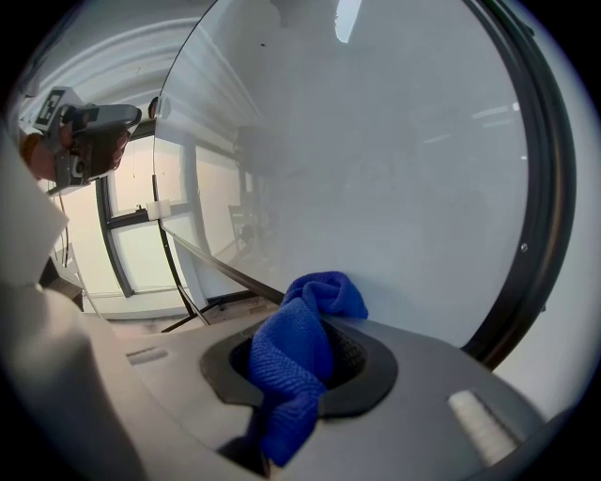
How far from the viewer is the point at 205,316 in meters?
1.019

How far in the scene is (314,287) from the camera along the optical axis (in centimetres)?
9.9

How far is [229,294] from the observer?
1223 mm

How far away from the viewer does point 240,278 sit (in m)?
0.233

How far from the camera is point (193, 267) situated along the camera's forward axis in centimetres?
102.8

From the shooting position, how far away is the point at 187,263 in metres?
0.991

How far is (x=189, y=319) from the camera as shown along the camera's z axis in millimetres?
894

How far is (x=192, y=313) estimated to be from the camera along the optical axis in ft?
3.046
